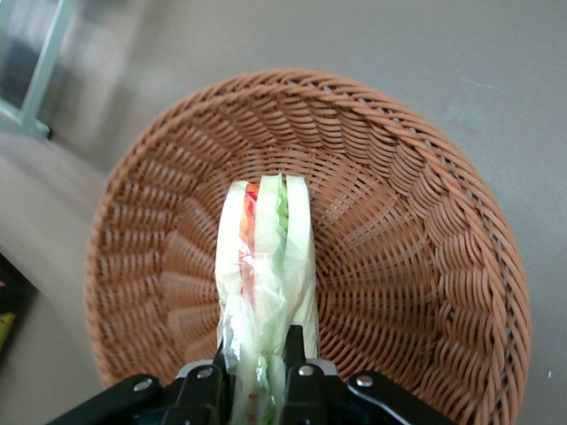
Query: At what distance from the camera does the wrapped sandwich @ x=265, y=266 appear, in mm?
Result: 165mm
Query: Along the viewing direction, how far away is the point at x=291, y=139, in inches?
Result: 10in
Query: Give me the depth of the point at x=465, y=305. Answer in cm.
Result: 20cm
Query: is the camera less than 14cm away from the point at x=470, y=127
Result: nope
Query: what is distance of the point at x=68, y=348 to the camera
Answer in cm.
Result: 35cm
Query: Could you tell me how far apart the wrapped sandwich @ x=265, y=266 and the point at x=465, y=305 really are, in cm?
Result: 12cm
